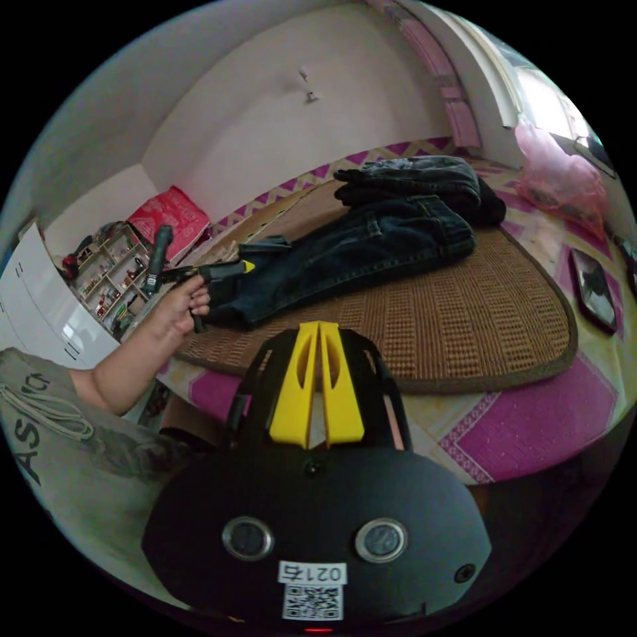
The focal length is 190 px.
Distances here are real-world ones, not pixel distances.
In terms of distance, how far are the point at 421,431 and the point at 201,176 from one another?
119.54 inches

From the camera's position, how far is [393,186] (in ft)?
1.174

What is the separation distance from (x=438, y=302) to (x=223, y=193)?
272.6cm

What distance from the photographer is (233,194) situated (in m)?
1.885

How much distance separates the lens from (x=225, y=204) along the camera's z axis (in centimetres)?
201.7

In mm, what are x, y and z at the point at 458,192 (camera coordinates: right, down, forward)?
(287, -276, 274)

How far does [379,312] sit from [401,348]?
0.070m

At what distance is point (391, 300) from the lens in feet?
0.885

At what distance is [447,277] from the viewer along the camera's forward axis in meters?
0.252

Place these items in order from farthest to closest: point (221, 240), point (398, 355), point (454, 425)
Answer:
point (221, 240) → point (398, 355) → point (454, 425)

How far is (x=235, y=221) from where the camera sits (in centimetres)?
218.6

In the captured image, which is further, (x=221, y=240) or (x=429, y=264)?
(x=221, y=240)

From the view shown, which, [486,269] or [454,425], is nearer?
[454,425]

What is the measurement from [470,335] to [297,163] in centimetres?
213.7

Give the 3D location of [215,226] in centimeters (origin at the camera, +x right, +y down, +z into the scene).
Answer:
(-153.8, -143.0, 231.0)

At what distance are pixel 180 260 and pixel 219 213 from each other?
838 mm

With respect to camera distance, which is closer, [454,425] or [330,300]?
[454,425]

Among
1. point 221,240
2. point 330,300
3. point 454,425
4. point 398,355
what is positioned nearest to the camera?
point 454,425

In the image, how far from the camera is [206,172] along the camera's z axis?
1659 mm

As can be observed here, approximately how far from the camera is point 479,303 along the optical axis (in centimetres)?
19.8

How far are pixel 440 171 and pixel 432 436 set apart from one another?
1.643ft

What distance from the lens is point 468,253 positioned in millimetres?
243

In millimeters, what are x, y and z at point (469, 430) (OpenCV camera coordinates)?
(146, 104, 134)
